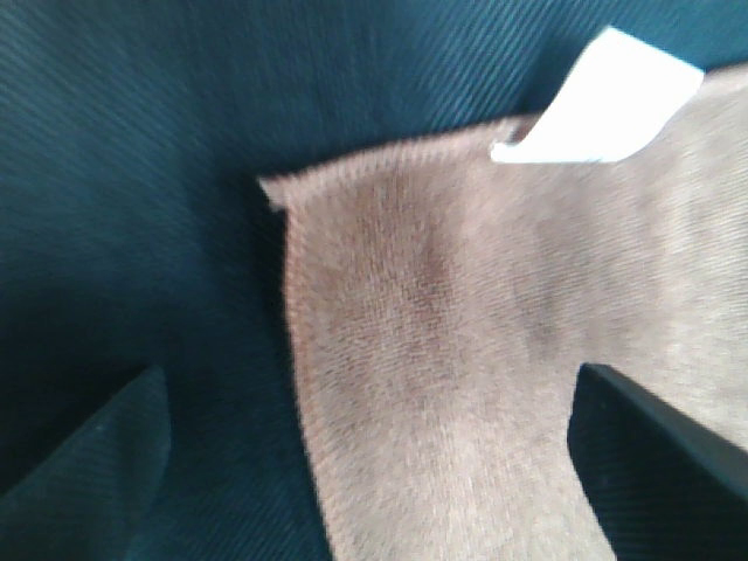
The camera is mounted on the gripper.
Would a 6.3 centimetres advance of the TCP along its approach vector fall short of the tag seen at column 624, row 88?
no
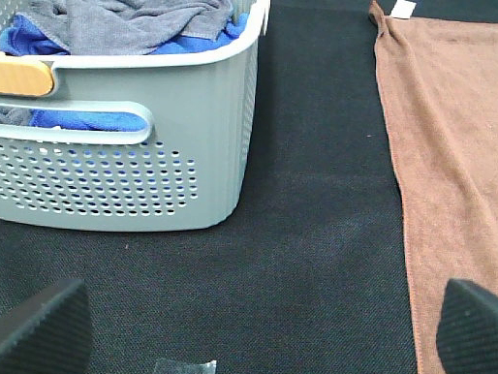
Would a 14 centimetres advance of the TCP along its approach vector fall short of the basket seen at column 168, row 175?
yes
